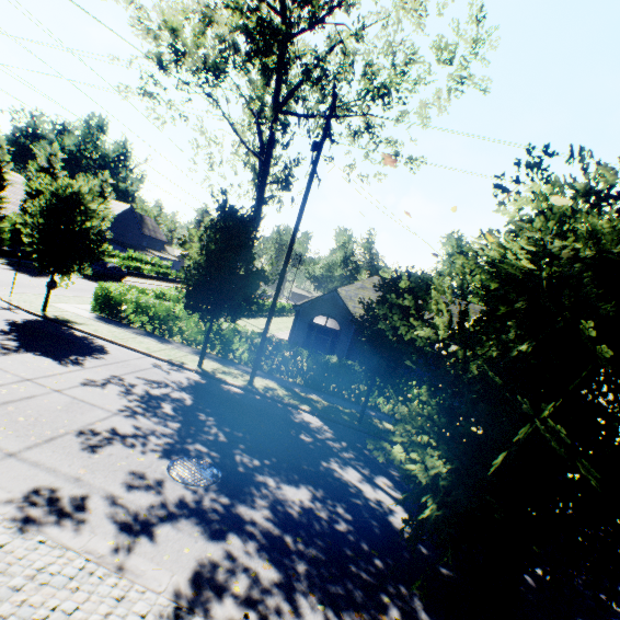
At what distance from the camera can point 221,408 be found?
446 inches

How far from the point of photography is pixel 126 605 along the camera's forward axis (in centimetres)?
416

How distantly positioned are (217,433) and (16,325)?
32.4 ft

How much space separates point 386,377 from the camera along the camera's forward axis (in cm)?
1364

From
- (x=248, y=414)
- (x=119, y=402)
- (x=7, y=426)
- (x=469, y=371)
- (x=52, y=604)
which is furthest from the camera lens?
(x=248, y=414)

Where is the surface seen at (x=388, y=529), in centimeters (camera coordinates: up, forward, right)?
(-475, 744, 168)

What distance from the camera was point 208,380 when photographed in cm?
1371

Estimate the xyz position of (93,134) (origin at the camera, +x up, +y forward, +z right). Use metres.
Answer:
(38.32, 77.33, -47.52)

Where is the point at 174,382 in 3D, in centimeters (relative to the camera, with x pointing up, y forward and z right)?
(-262, 1231, -482)

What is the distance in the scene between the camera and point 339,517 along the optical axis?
732 cm

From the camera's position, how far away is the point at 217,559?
17.3 feet

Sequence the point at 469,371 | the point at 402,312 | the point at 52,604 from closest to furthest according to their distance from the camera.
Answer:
the point at 469,371 < the point at 52,604 < the point at 402,312

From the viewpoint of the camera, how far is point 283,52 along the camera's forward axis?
16530mm

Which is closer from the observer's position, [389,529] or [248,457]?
[389,529]

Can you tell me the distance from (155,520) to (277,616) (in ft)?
8.04

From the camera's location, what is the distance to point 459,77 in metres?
18.1

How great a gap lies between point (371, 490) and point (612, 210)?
8.14 metres

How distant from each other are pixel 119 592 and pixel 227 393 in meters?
8.59

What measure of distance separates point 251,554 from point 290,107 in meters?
24.5

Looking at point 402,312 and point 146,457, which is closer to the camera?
point 146,457

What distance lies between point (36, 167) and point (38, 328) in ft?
86.2

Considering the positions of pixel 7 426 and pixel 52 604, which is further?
pixel 7 426

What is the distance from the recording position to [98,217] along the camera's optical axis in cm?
1662
